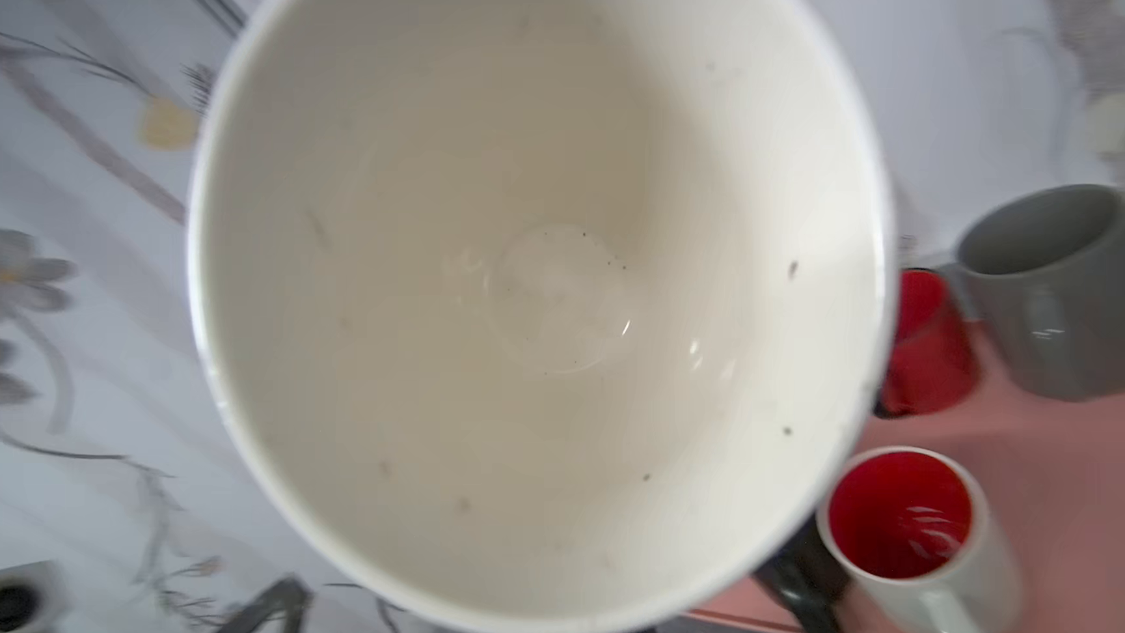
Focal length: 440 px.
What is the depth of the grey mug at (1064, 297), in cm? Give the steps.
True size: about 13.4 cm
Opposite edges: (1030, 194), (1097, 396)
Apparent size = sqrt((1097 - 1030)^2 + (396 - 194)^2) = 213 px
Distance = focal length * true size / apparent size = 440 * 13.4 / 213 = 27.7 cm
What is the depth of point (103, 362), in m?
0.548
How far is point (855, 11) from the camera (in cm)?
41.2
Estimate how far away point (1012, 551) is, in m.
0.266
